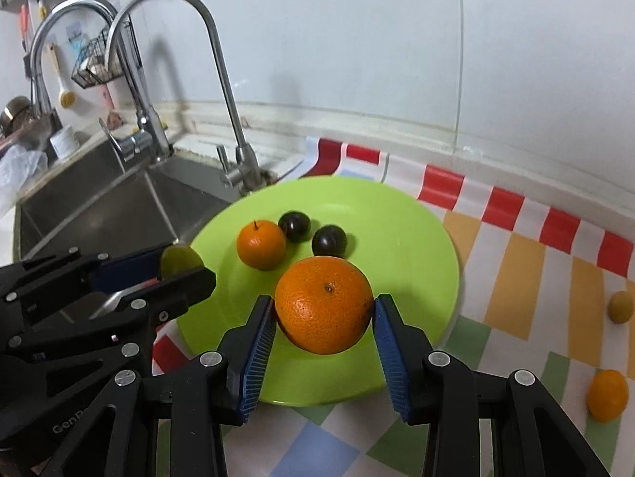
Please check if the medium orange @ [323, 299]'s width goes beyond 2 cm. -> yes
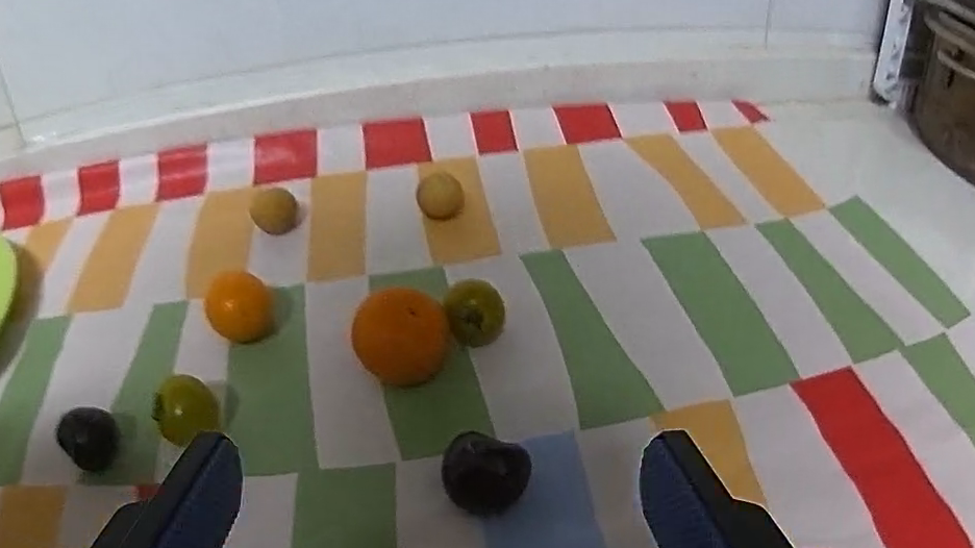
Please check if the dark fruit @ [485, 473]'s width goes beyond 6.4 cm. -> no
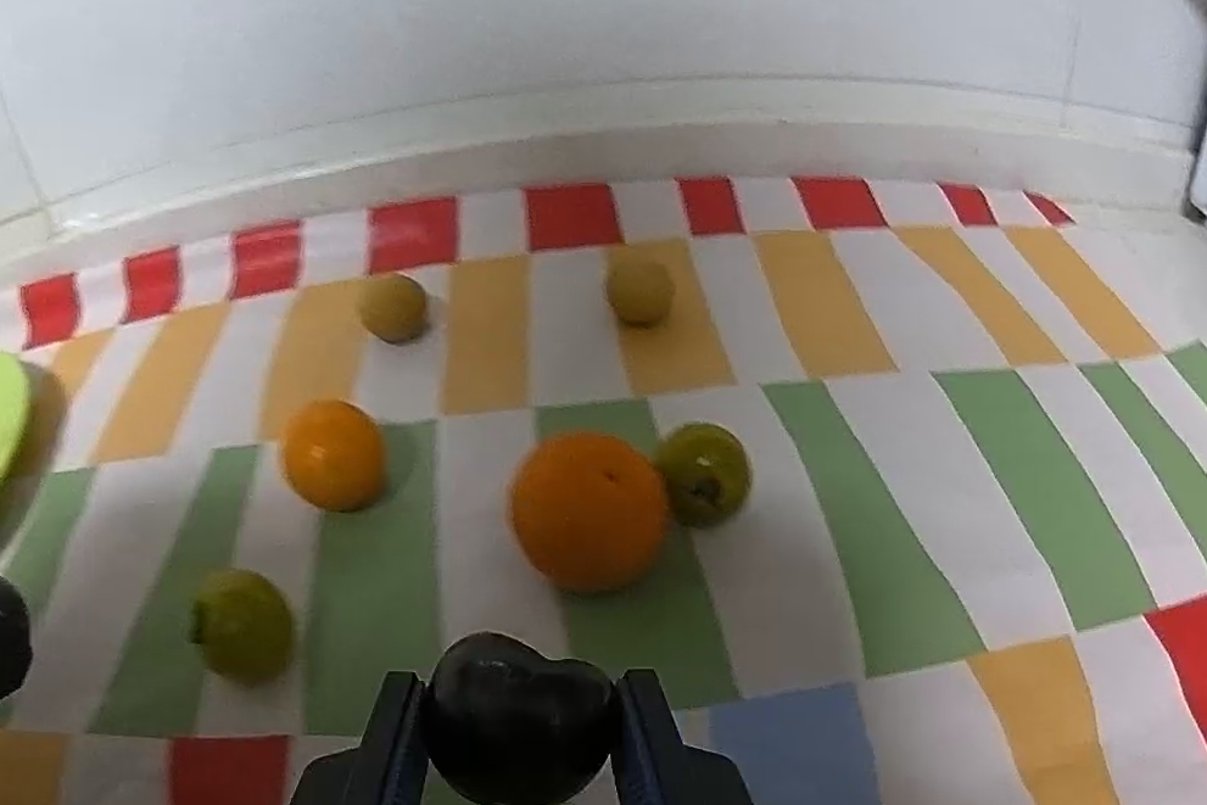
Please check if the orange @ [585, 496]'s width goes beyond 9 cm. -> no
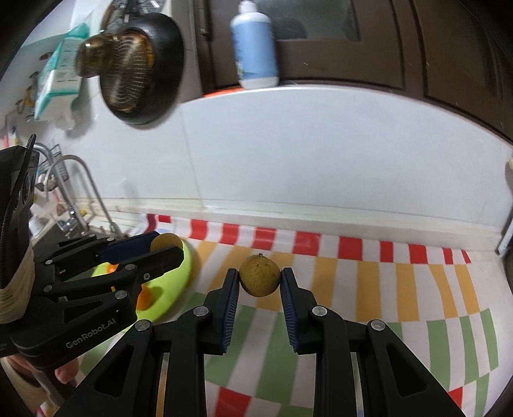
Please check if the greenish-yellow fruit @ [259, 272]'s width goes beyond 1.5 cm. -> yes
